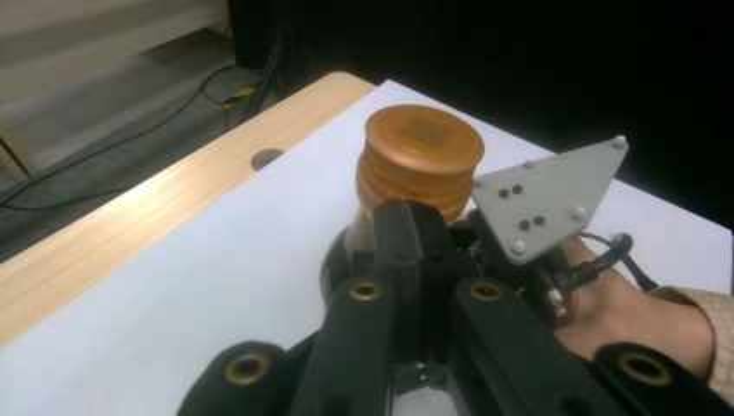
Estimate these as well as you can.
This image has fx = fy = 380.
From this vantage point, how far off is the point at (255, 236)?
Maybe 384 mm.

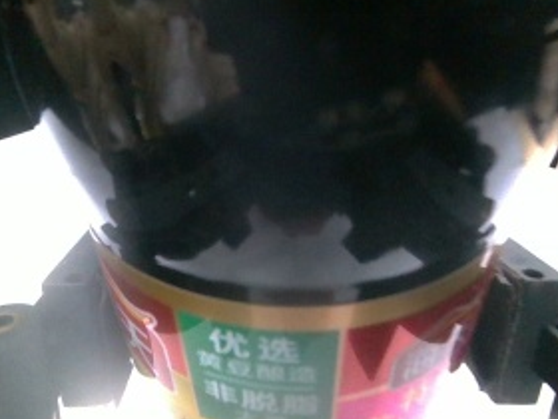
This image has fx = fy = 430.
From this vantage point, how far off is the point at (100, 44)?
Maybe 45 mm.

